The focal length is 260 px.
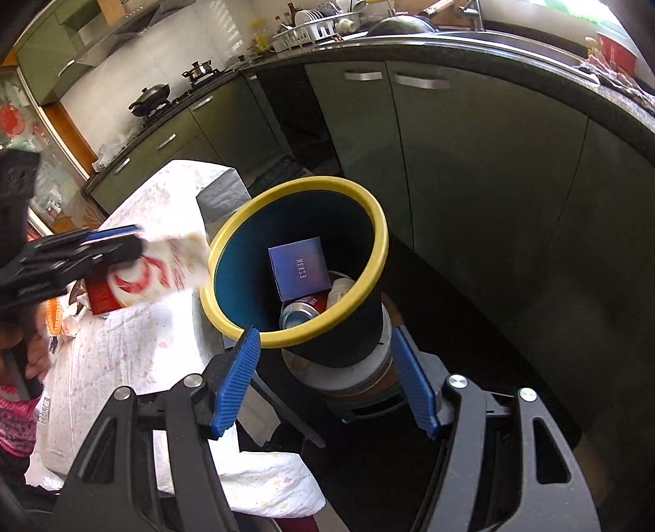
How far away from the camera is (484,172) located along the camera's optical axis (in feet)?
1.271

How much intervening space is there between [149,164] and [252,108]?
75.2cm

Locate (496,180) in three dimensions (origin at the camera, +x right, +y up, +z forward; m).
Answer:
(0.304, 0.155, 0.371)

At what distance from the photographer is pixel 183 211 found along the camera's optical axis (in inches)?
14.09

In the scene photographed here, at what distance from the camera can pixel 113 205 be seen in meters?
1.234

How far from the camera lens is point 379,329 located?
398 millimetres

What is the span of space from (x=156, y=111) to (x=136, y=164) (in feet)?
1.396

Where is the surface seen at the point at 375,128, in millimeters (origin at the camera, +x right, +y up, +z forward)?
(128, 368, 608)

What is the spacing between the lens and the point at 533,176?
289mm

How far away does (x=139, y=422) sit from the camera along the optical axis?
0.170 ft

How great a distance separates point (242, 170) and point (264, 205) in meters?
1.482

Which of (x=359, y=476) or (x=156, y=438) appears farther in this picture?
(x=359, y=476)

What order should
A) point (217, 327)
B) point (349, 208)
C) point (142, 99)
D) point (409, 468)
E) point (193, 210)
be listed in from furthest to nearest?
point (142, 99) → point (409, 468) → point (193, 210) → point (349, 208) → point (217, 327)

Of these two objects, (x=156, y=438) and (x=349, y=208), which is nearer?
(x=156, y=438)

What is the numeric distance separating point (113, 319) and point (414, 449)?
0.795m

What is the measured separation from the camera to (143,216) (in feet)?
1.263

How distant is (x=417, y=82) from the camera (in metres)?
0.351
